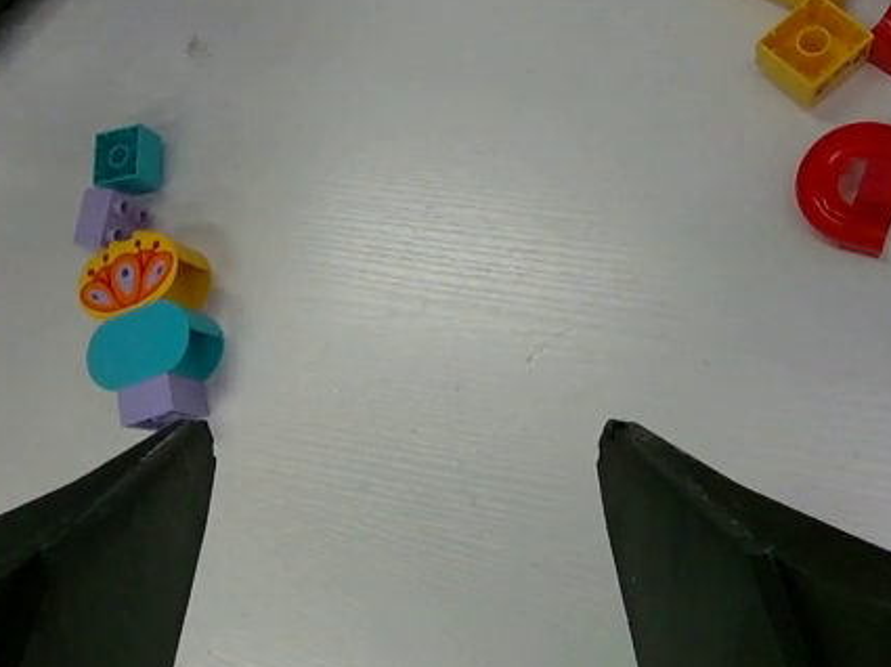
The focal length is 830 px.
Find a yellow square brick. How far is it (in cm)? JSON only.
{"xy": [816, 47], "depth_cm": 34.0}
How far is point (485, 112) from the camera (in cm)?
40.3
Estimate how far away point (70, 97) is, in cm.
50.6
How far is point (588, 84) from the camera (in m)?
0.386
